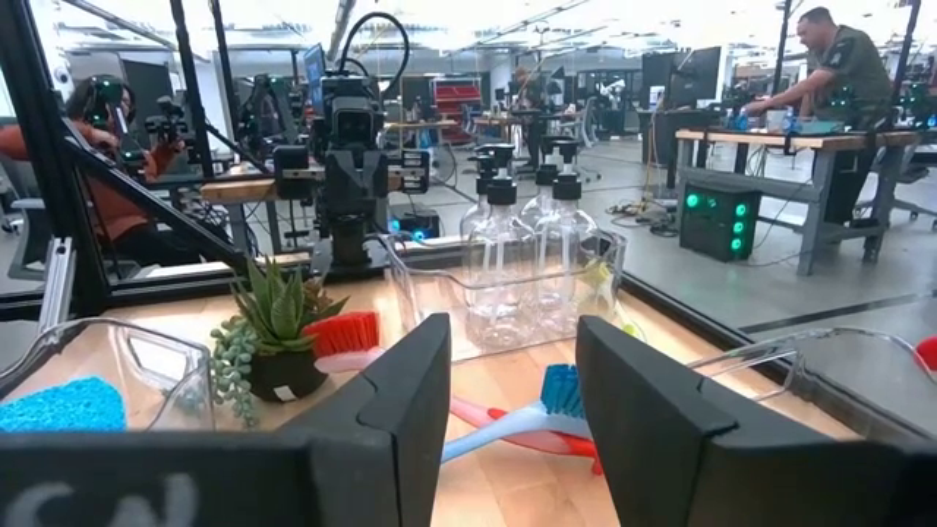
gripper line-up move for the blue brush near [554, 415]: Right: 51mm, then down: 163mm
distance camera to the blue sponge: 322mm
the blue brush near [554, 415] distance along gripper axis: 181mm
gripper lateral delta to the blue sponge: Left: 274mm
gripper line to the blue sponge, vertical (wrist cam): Down: 150mm
